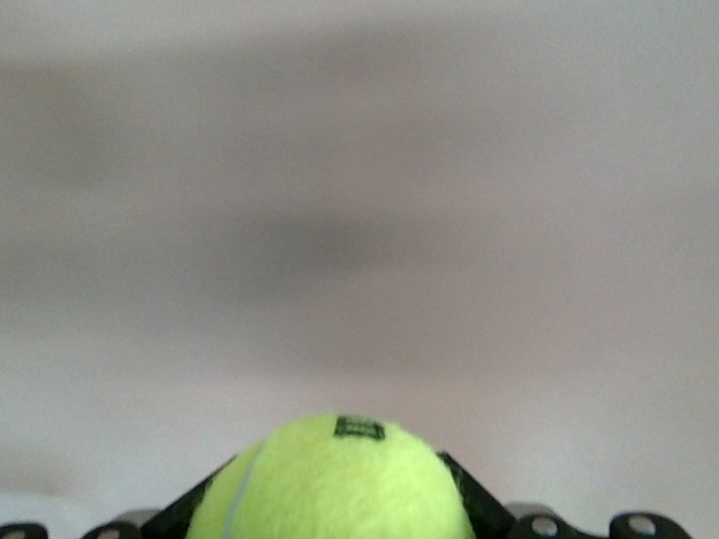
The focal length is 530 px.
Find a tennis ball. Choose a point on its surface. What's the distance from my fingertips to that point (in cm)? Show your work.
Where the fingertips would meet: pixel (343, 464), depth ≈ 16.4 cm
Tennis ball: pixel (340, 508), depth ≈ 10.9 cm
Ahead = object depth - fingertip depth = 10.9 - 16.4 = -5.5 cm
Right of the fingertips ≈ 0.3 cm
Down from the fingertips ≈ -1.1 cm
Straight-line distance = √(ahead² + right² + down²) = √((-5.5)² + 0.3² + (-1.1)²) = 5.6 cm
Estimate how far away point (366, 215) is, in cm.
34.6
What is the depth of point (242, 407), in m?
0.45
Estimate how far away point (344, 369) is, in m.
0.41
